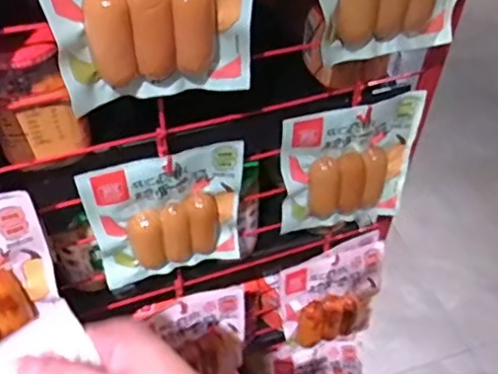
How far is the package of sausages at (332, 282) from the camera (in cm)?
68.4
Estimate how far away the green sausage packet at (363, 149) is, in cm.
54.8
